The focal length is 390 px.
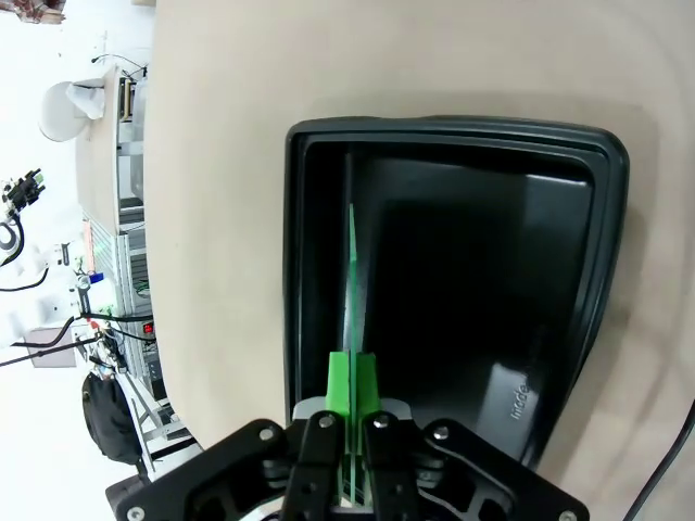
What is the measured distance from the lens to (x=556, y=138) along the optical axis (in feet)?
0.308

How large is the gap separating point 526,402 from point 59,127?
1.724 meters

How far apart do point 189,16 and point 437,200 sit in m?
0.315

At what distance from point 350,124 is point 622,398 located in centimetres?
14.9

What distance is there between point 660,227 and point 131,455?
1.861m

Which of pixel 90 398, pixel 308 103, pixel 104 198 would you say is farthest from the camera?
pixel 90 398

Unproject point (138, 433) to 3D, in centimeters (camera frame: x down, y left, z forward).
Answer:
(70.0, 89.7, 140.0)

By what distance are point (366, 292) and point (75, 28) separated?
3.096 metres

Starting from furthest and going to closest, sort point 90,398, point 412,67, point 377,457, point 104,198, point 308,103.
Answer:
1. point 90,398
2. point 104,198
3. point 308,103
4. point 412,67
5. point 377,457

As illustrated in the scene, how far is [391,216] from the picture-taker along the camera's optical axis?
174mm

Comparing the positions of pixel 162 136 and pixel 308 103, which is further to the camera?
pixel 162 136

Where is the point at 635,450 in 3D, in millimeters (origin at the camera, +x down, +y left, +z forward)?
(70, -112, 109)

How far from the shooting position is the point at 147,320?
1.363 metres

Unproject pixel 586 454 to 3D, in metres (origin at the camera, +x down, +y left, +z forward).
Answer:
(0.075, -0.098, 0.125)

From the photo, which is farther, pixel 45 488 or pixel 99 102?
pixel 45 488

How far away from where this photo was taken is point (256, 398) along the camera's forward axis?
11.98 inches

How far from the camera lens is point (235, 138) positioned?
0.260 m

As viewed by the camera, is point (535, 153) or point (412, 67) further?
point (412, 67)

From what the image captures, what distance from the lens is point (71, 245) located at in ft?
5.900

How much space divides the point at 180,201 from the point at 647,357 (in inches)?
14.61

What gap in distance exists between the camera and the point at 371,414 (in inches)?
4.29

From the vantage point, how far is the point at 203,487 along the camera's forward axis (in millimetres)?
79

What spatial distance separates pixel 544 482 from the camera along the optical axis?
7.7cm
